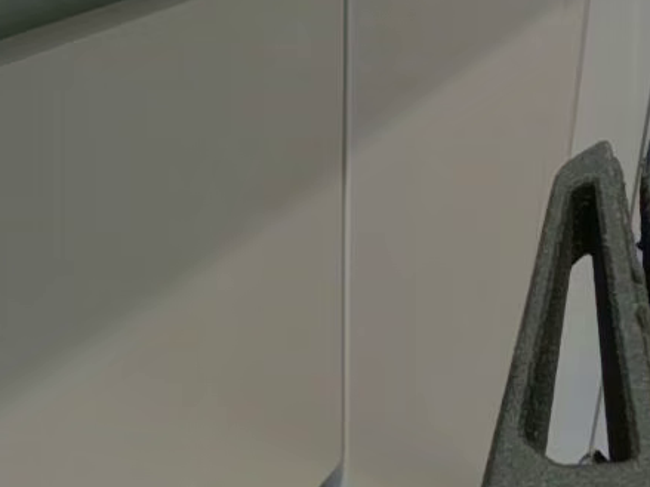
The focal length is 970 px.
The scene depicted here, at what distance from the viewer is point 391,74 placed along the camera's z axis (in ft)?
1.68

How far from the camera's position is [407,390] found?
668mm

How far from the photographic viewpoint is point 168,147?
39.0 centimetres

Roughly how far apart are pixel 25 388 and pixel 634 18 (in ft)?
1.88

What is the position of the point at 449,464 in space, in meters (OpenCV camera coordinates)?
(0.102, 0.181, 0.793)

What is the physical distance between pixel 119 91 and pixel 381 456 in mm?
379

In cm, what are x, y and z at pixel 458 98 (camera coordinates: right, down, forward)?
(8.2, -9.0, 59.3)

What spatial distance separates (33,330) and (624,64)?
57.0cm

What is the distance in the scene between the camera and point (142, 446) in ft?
1.43

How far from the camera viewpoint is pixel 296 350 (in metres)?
0.52

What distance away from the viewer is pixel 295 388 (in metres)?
0.53

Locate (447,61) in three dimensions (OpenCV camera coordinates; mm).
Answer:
(72, -108, 565)

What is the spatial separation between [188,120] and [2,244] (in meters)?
0.09

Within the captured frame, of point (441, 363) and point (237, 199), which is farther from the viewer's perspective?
point (441, 363)

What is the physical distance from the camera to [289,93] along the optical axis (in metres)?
0.44

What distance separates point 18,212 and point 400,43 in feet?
0.78

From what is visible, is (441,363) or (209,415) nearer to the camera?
(209,415)

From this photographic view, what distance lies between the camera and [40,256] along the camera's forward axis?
35.5cm

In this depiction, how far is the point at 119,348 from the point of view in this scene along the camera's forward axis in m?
0.40

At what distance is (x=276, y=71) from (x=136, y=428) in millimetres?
161

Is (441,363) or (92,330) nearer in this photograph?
(92,330)
